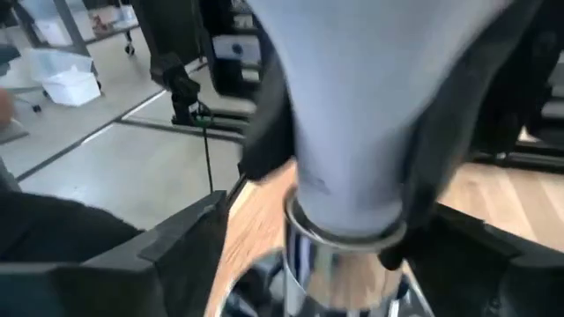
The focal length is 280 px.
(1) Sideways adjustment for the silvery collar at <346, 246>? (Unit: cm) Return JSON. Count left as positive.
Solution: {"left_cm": -0.9}
